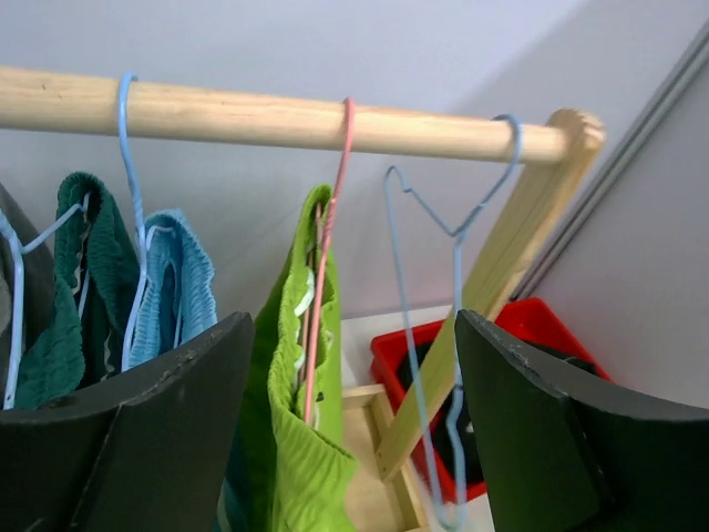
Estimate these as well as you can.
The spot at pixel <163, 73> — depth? It's about 45.4 centimeters away.
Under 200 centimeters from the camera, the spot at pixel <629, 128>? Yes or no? yes
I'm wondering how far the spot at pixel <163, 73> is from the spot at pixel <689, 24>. They're about 74.4 centimeters apart.
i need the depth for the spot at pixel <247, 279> Its depth is about 71.7 centimeters.
